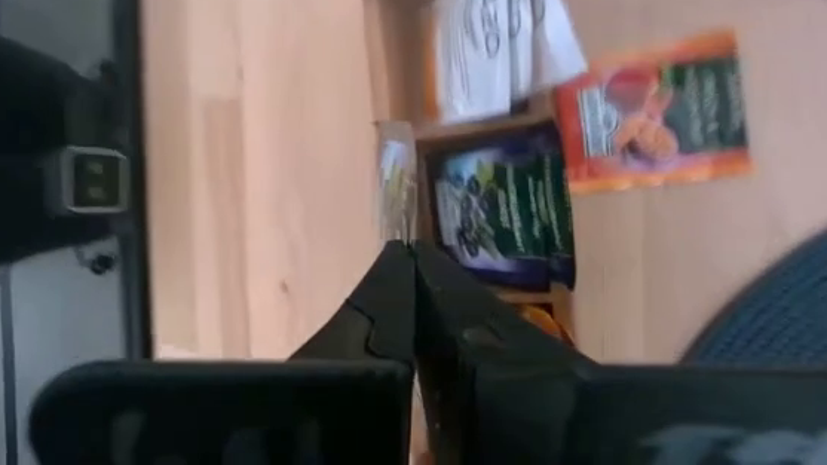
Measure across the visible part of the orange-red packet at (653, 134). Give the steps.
Physical span ≈ 6.2 cm
Opposite edges: (642, 52), (660, 183)
Span in the image = √((660 − 642)² + (183 − 52)²) = 132 px
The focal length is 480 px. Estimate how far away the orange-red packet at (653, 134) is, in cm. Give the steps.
Depth = focal length × physical span ÷ span in the image = 480 × 6.2 ÷ 132 = 22.5 cm
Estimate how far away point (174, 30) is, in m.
0.348
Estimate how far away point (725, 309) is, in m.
0.215
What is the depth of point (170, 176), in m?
0.354
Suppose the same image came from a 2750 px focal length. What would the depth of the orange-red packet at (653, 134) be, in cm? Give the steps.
Depth = focal length × physical span ÷ span in the image = 2750 × 6.2 ÷ 132 = 129.2 cm
